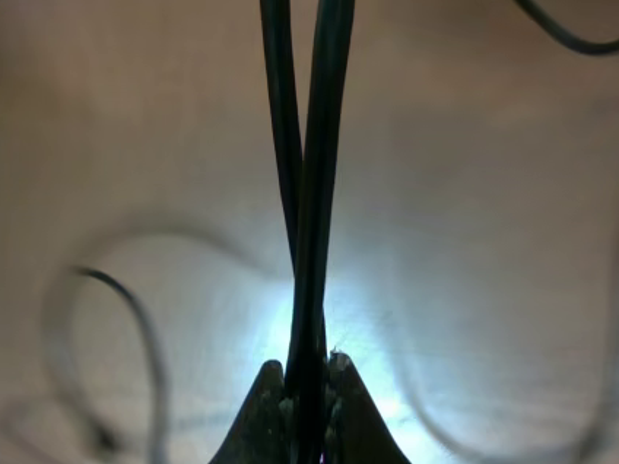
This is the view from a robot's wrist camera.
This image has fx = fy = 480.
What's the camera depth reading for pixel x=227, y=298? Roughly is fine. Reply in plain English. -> About 28 cm from the camera.
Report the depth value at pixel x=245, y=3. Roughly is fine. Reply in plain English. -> Pixel x=245, y=3 sits about 25 cm away.
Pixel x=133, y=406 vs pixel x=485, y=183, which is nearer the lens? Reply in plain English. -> Pixel x=485, y=183.
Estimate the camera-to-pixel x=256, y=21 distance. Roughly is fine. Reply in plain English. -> It's about 25 cm away.
